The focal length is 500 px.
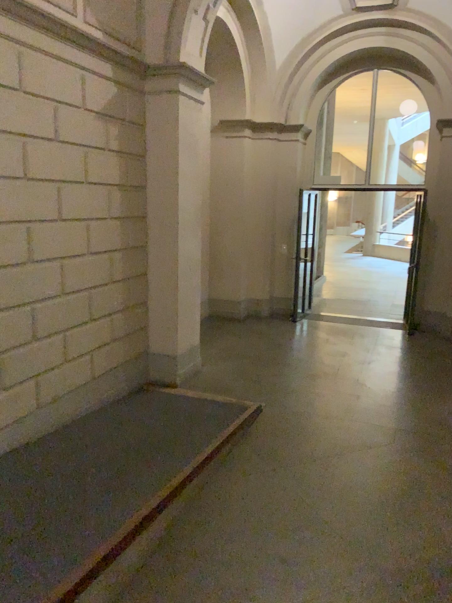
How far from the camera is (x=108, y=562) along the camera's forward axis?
231 centimetres

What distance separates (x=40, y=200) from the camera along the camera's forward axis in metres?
3.50

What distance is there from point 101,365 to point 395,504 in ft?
8.58

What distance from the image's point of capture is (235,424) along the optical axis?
4.11m

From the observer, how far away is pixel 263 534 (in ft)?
9.60

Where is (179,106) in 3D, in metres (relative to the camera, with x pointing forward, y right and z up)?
(4.78, -0.46, 1.85)

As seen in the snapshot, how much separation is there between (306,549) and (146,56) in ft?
13.5

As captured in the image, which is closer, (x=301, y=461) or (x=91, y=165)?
(x=301, y=461)

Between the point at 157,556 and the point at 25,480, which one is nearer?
the point at 157,556

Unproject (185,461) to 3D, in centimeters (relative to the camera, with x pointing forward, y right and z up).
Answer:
(337, -28, -109)

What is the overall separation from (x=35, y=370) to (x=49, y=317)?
39cm

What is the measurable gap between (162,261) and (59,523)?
9.14 ft

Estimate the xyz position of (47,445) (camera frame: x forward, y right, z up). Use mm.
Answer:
(3586, -1288, -1041)

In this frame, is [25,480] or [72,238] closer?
[25,480]

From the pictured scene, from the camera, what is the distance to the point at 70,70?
3715 mm

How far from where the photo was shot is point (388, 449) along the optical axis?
3967mm

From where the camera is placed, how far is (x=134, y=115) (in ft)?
15.1

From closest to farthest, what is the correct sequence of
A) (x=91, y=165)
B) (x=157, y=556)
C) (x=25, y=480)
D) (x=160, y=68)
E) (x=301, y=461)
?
(x=157, y=556)
(x=25, y=480)
(x=301, y=461)
(x=91, y=165)
(x=160, y=68)

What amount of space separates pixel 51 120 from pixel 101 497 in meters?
2.55

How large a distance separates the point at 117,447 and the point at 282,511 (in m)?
1.25

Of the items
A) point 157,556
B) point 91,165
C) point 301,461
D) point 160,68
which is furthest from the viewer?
point 160,68

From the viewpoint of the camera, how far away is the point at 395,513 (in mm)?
3162

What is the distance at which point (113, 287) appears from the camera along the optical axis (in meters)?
4.52
